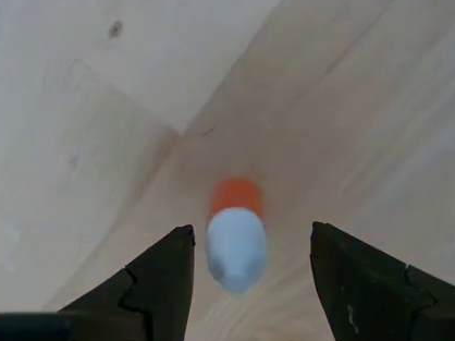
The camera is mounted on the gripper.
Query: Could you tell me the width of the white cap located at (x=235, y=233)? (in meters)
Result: 0.018 meters.
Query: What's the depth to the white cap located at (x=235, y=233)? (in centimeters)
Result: 10.5 centimeters.
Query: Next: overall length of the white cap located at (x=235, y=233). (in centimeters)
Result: 2.6 centimeters.
